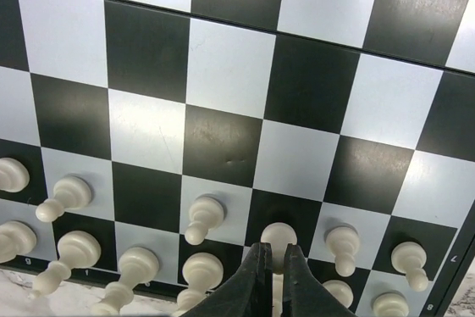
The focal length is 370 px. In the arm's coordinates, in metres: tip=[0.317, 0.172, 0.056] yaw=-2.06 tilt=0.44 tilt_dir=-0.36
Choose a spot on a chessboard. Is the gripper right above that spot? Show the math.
Chessboard: at (327, 113)
Spot straight below the gripper: (284, 230)
Gap right in the picture ~ 0.018 m
Gap up in the picture ~ 0.051 m
Picture right, in the arm's axes = (cos(yaw), sin(yaw)) = (cos(-2.06), sin(-2.06)) = (-0.470, -0.883)
Picture up, in the arm's axes = (-sin(yaw), cos(yaw)) = (0.883, -0.470)
Move = gap right * picture right + gap up * picture up = 0.018 * (-0.470, -0.883) + 0.051 * (0.883, -0.470) = (0.037, -0.040) m
Target = tip + move = (0.317, 0.172) + (0.037, -0.040) = (0.354, 0.132) m
Length of the move = sqrt(0.037**2 + (-0.040)**2) = 0.054 m
Lined up (within 0.02 m)? 0.054 >= 0.02, so no
